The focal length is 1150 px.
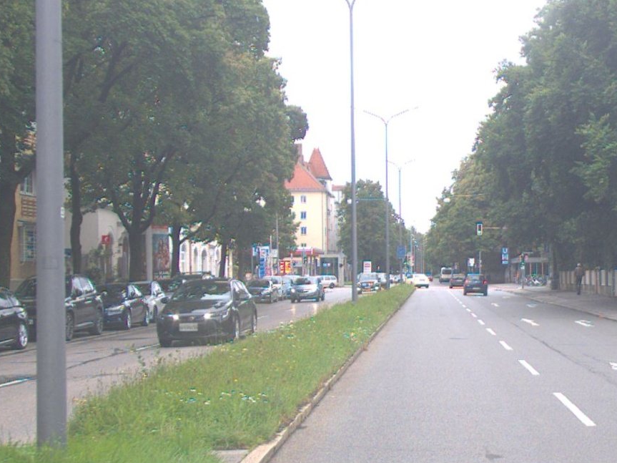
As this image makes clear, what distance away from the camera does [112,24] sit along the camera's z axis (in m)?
30.9

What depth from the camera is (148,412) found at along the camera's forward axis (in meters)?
10.6

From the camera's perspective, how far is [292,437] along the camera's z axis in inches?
425

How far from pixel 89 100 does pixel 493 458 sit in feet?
100

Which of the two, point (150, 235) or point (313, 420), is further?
point (150, 235)

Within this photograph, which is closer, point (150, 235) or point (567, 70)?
point (567, 70)

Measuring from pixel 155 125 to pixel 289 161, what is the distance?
27747mm

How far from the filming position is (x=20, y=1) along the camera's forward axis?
29255 mm

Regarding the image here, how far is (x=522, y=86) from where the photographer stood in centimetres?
5068

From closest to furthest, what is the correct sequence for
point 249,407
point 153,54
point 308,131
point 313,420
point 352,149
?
point 249,407 < point 313,420 < point 153,54 < point 352,149 < point 308,131

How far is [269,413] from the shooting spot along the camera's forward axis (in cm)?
1058

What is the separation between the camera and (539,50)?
168 feet

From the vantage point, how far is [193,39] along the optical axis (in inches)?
1289

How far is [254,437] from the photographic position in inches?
384

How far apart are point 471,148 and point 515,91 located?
14.3 feet

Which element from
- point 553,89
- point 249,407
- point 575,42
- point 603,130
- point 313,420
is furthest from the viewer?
point 575,42

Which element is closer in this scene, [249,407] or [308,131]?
[249,407]

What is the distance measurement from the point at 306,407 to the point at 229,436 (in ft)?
9.12

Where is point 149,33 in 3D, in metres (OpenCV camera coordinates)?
(-4.10, -4.92, 31.16)

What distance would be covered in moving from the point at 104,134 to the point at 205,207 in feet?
67.2

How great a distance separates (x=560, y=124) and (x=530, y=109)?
168 centimetres

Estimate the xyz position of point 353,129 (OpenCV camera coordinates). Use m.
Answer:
(1.41, -3.05, 36.28)

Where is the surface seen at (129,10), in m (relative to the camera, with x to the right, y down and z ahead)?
(-4.59, -5.44, 31.02)
